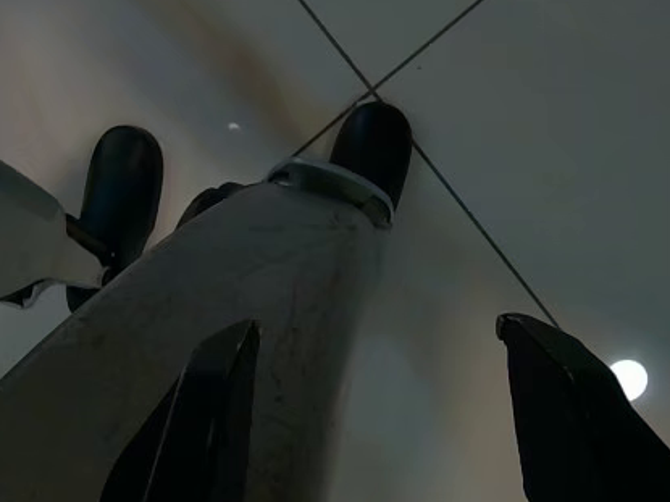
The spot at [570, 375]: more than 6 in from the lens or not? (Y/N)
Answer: N
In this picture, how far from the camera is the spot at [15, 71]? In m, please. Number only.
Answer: 0.608
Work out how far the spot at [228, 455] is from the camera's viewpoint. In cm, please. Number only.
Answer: 8.4
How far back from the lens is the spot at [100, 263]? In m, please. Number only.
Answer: 0.539
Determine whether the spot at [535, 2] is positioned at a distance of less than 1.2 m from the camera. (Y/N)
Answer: Y
